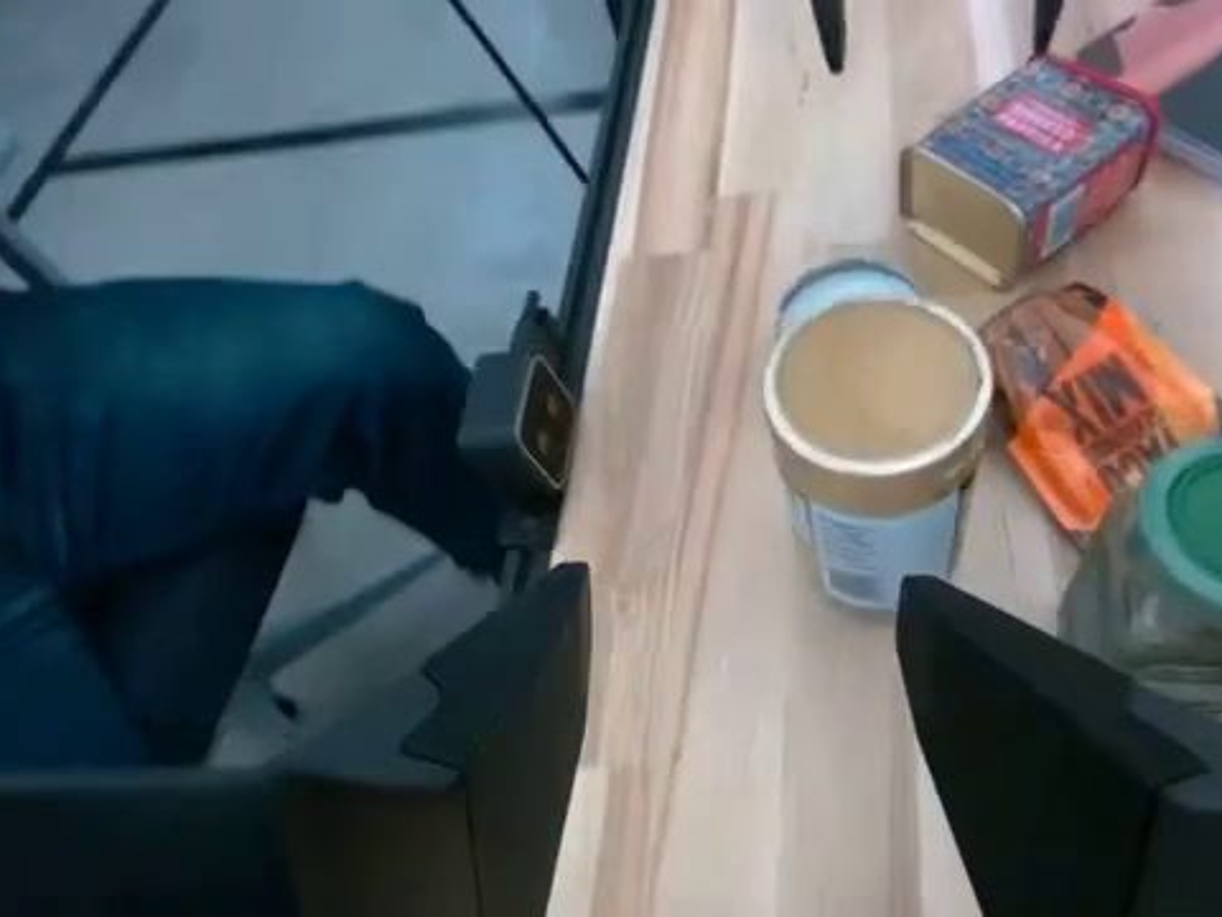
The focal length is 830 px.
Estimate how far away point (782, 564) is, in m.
0.311
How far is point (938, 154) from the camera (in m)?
0.333
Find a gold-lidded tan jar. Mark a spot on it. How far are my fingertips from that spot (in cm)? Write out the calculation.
Where the fingertips would meet: pixel (753, 604), depth: about 10.9 cm
Gold-lidded tan jar: pixel (877, 396), depth: about 21.4 cm
Forward = object depth - fingertip depth = 21.4 - 10.9 = 10.5 cm
Right of the fingertips: about 4.2 cm
Down from the fingertips: about -3.6 cm
Straight-line distance = sqrt(forward^2 + right^2 + down^2) = sqrt(10.5^2 + 4.2^2 + (-3.6)^2) = 11.9 cm
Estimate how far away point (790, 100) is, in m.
0.439
